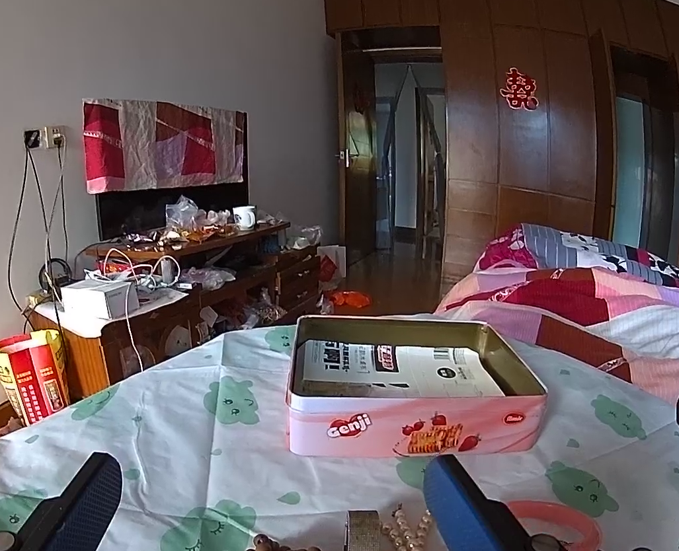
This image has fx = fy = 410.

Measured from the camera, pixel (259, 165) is 2.38 m away.
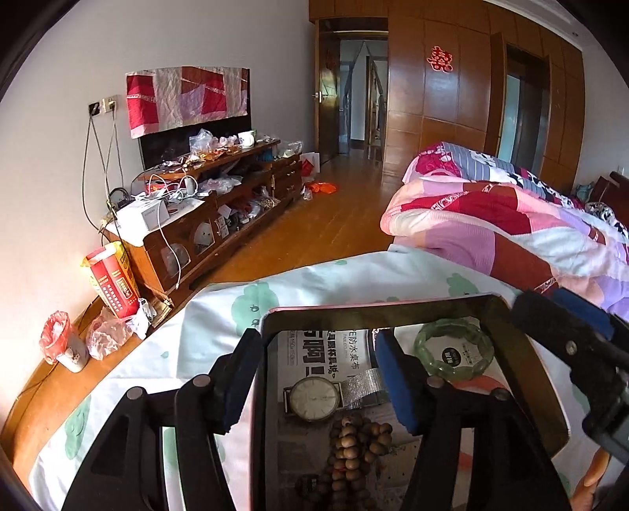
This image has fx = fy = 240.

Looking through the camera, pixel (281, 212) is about 1.78 m away.
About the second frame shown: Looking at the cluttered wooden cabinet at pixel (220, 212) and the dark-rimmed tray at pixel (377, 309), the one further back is the cluttered wooden cabinet.
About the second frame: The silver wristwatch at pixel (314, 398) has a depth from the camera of 0.14 m.
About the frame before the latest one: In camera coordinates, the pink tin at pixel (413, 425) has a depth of 0.26 m.
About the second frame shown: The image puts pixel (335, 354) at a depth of 0.18 m.
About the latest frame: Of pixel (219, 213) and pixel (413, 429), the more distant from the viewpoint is pixel (219, 213).
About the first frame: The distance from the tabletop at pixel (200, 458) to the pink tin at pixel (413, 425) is 0.15 m.
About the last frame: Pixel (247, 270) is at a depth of 1.23 m.
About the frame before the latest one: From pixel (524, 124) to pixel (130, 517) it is 3.28 m.
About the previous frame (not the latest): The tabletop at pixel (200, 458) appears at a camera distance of 0.25 m.
